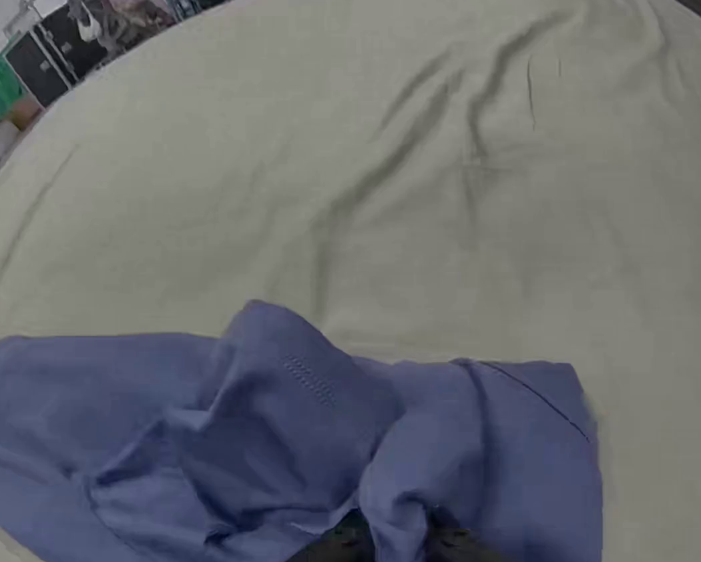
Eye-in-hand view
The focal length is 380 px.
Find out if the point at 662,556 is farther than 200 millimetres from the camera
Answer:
Nope
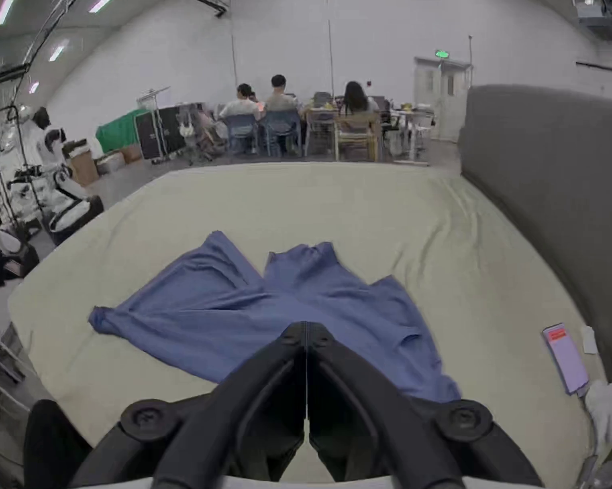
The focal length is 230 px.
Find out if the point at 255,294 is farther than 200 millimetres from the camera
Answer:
Yep
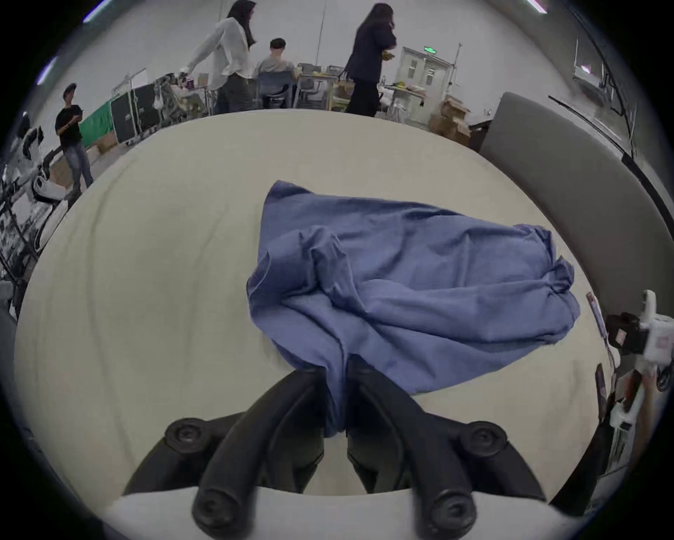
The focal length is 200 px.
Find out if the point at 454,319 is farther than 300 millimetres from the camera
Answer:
Nope
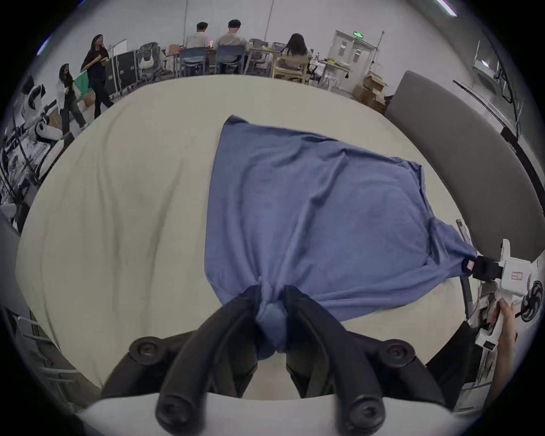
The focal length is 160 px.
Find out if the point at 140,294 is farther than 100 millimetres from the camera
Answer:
Yep
